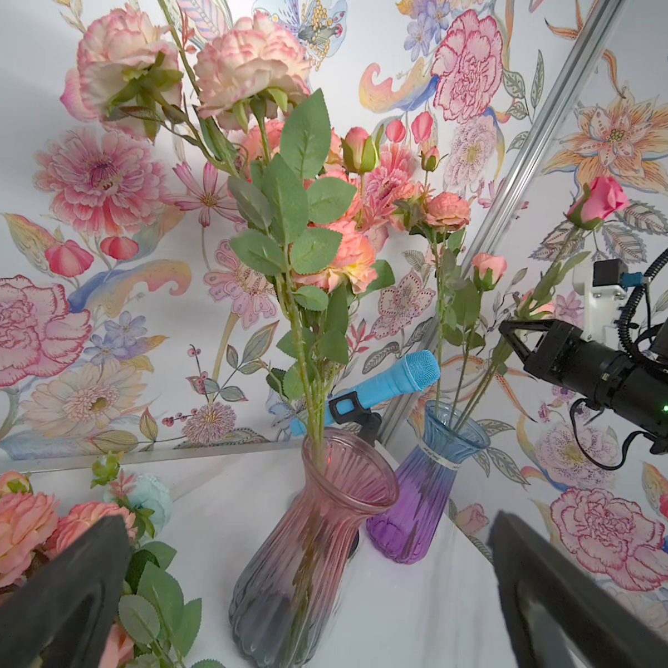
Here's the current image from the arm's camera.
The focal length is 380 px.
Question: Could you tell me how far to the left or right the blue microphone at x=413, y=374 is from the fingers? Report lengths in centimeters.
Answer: 13.1 centimeters right

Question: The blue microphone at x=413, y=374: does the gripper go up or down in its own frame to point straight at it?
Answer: Down

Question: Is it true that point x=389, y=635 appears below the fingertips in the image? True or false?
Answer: True

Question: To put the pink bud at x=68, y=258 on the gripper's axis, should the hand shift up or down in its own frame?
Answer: Down

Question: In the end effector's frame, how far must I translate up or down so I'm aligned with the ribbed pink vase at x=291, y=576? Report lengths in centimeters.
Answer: 26.7 centimeters down

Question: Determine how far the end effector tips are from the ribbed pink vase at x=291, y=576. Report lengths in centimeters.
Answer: 30.8 centimeters

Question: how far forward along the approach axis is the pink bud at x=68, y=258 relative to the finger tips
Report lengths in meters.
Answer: 0.338 meters

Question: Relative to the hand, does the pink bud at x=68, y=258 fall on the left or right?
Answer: Left

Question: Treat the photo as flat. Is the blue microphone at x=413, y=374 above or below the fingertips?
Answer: Above

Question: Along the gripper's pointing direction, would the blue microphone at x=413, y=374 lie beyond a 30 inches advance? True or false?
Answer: False

